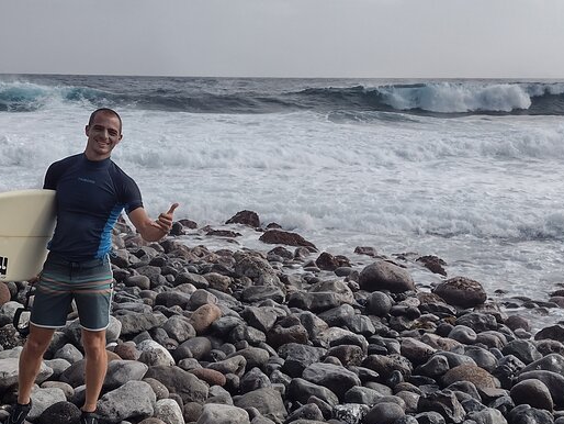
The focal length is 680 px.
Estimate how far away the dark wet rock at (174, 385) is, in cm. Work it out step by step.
Endpoints: (150, 366), (204, 401)
Physical size ≈ 39.0 cm
Size in pixels = √((204 − 150)² + (401 − 366)²) = 64 px
Distance from the camera = focal length × physical size ÷ size in pixels = 680 × 39.0 ÷ 64 = 414.4 cm
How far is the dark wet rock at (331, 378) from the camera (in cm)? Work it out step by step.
Endpoints: (301, 374), (361, 384)
Physical size ≈ 40.8 cm
Size in pixels = √((361 − 301)² + (384 − 374)²) = 61 px
Distance from the camera = focal length × physical size ÷ size in pixels = 680 × 40.8 ÷ 61 = 454.8 cm
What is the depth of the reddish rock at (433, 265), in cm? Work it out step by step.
Endpoints: (416, 258), (447, 274)
Physical size ≈ 43.2 cm
Size in pixels = √((447 − 416)² + (274 − 258)²) = 35 px
Distance from the camera = focal length × physical size ÷ size in pixels = 680 × 43.2 ÷ 35 = 839.3 cm
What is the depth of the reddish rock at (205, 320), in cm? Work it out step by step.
Endpoints: (193, 327), (217, 305)
Physical size ≈ 26.0 cm
Size in pixels = √((217 − 193)² + (327 − 305)²) = 33 px
Distance from the camera = focal length × physical size ÷ size in pixels = 680 × 26.0 ÷ 33 = 535.8 cm
